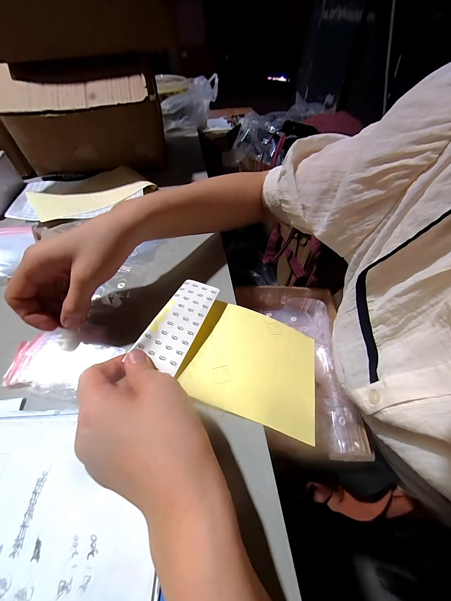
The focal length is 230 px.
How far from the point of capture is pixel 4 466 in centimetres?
18.4

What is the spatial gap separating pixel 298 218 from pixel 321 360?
22.6cm

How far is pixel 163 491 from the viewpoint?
5.10 inches

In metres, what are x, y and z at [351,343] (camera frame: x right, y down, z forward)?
(0.140, 0.048, 0.253)

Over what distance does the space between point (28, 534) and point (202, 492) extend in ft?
0.47

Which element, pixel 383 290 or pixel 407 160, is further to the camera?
pixel 383 290

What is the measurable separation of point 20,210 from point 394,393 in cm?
61.3

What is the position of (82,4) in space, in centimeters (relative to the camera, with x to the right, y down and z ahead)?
(-24.3, -50.2, 38.7)

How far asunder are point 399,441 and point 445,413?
6.8 cm

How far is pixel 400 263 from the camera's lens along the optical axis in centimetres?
21.2

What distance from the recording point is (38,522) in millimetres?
164

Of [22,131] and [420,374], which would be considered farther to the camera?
[22,131]

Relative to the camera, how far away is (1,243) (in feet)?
1.13

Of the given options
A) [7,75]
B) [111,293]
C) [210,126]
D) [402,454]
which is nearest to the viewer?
[402,454]

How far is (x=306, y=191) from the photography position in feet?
0.90

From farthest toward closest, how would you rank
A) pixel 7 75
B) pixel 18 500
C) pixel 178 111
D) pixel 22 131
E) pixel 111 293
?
pixel 178 111, pixel 22 131, pixel 7 75, pixel 111 293, pixel 18 500

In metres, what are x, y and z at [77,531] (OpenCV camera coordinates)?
(-0.104, 0.163, 0.161)

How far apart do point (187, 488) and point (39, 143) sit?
663 millimetres

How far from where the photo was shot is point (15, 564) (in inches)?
5.96

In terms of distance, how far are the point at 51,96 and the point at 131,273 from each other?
0.34 meters

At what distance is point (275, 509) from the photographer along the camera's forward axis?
170 millimetres

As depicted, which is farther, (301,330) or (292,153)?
(301,330)

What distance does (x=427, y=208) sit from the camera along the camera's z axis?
0.586 ft
